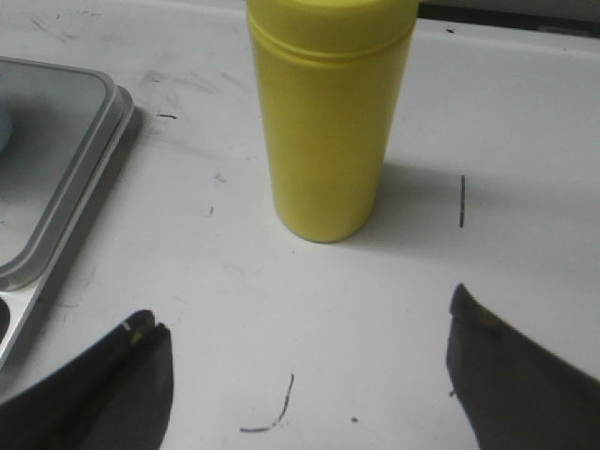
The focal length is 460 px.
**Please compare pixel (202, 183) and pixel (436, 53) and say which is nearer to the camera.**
I'd say pixel (202, 183).

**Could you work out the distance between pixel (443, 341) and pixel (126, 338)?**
Roughly 0.19 m in a straight line.

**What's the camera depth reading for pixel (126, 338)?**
Estimated at 0.10 m.

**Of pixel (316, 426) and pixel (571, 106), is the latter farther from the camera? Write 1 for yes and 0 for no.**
1

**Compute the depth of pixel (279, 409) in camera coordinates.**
Approximately 0.23 m.

